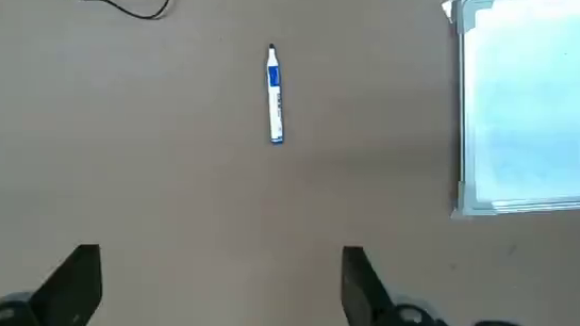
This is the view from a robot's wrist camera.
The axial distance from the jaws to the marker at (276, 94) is 42cm.
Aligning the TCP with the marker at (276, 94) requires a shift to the right.
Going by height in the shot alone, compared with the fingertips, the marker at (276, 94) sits higher.
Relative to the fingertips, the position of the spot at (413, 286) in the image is lower.
